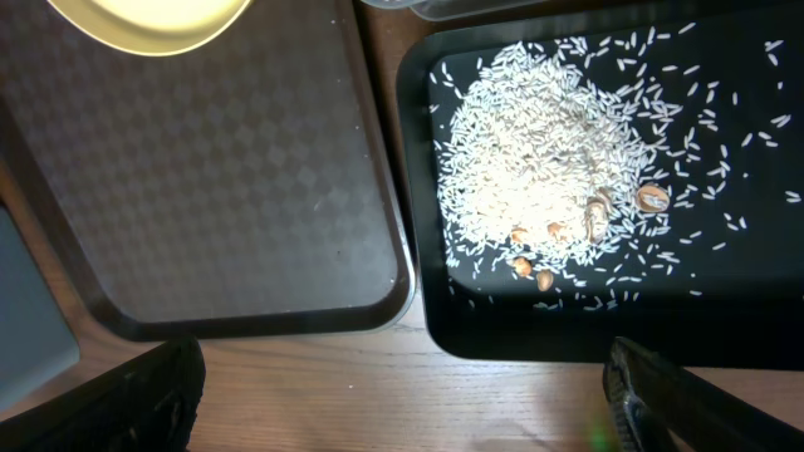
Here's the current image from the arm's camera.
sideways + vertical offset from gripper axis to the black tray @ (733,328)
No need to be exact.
right: 20 centimeters, down: 8 centimeters
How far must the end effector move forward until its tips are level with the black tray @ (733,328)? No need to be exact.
12 centimeters
